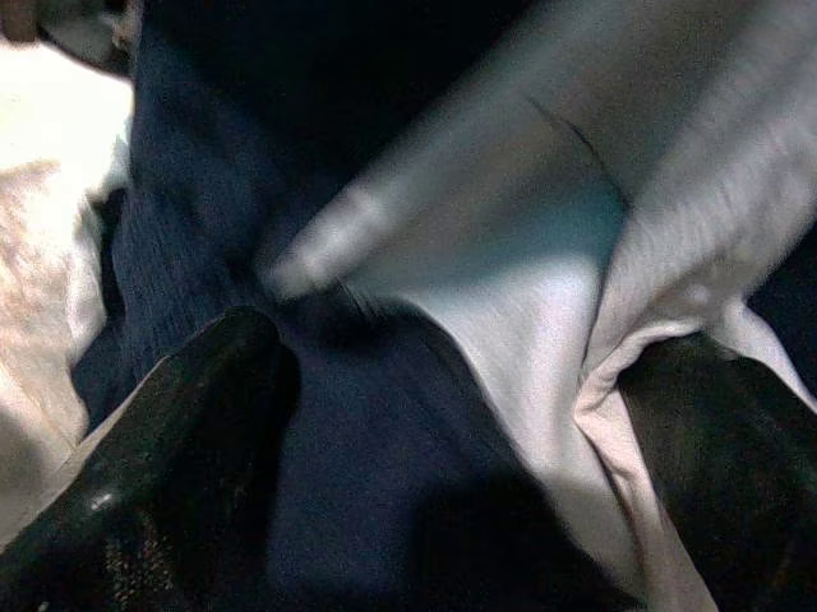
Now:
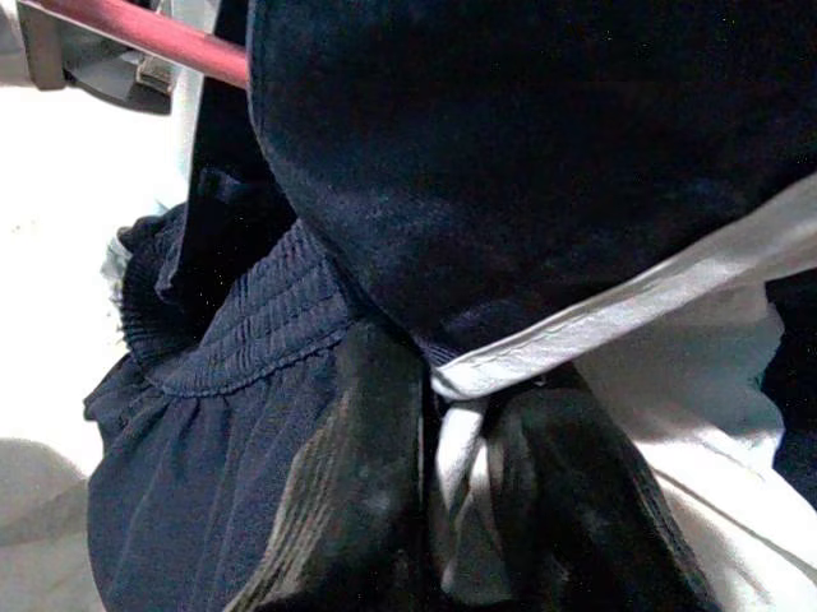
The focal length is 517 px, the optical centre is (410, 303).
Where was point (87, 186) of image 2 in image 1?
[55, 146]
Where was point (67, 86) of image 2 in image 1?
[39, 41]
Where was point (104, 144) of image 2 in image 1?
[75, 105]
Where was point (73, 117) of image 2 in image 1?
[45, 75]
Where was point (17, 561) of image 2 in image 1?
out of view
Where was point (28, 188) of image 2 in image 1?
out of view
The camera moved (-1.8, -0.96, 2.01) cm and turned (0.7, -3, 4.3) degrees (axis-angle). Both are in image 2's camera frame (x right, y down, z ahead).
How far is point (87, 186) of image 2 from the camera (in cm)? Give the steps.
Same point in image 1: (55, 146)
Lens distortion: small
Corrected for the turn = (55, 146) rotated by (-0.7, 3, -4.3) degrees = (85, 183)
Shift in y = 183 - 186 = -3 px, too small to triangulate
Depth by eye ≈ 84.9 cm
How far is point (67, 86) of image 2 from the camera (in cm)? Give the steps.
Same point in image 1: (39, 41)
Lens distortion: small
Corrected for the turn = (39, 41) rotated by (-0.7, 3, -4.3) degrees = (63, 84)
Shift in x = 63 - 67 = -4 px, too small to triangulate
Depth by eye ≈ 90.0 cm
